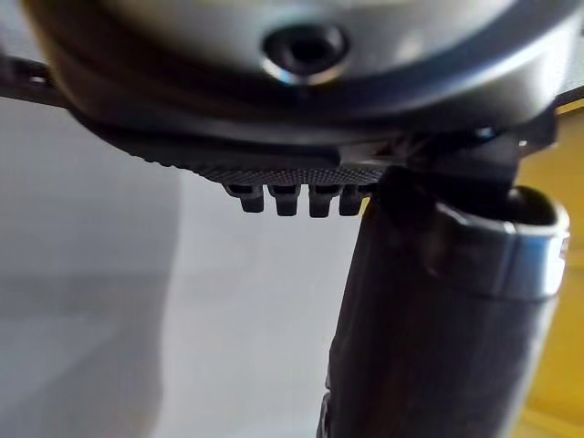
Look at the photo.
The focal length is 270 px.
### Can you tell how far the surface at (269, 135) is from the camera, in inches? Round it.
About 2 inches

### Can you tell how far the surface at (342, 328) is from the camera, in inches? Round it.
About 3 inches

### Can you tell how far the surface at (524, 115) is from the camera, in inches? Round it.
About 2 inches

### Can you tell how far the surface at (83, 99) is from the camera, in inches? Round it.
About 2 inches

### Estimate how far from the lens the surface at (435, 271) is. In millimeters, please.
About 60 millimeters

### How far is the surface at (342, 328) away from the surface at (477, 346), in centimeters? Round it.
About 3 centimeters

